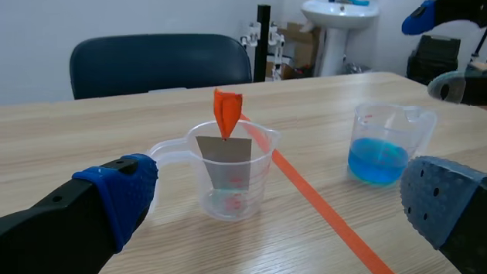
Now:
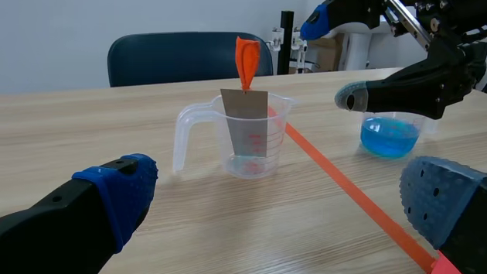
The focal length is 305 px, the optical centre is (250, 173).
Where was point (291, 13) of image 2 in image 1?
[268, 7]
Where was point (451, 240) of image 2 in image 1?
on the gripper
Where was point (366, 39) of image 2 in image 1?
[342, 33]
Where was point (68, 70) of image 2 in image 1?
[28, 70]
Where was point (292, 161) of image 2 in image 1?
[277, 193]
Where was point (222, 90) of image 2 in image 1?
[198, 138]
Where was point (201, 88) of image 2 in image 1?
[175, 100]
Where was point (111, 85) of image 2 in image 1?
[75, 97]
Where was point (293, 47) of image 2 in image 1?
[270, 42]
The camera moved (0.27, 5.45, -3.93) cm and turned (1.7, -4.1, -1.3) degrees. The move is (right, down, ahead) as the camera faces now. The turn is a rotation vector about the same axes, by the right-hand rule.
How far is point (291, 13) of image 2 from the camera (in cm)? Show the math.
Match in image 1: (268, 7)
Lens distortion: small
With the camera's turn undone = (268, 7) rotated by (-1.7, 4.1, 1.3) degrees = (293, 18)
Parallax in y = 18 - 13 = 5 px, too small to triangulate
Depth: about 189.8 cm
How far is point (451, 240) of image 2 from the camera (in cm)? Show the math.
Match in image 1: it moves with the camera, so can't triangulate
Depth: about 8.8 cm
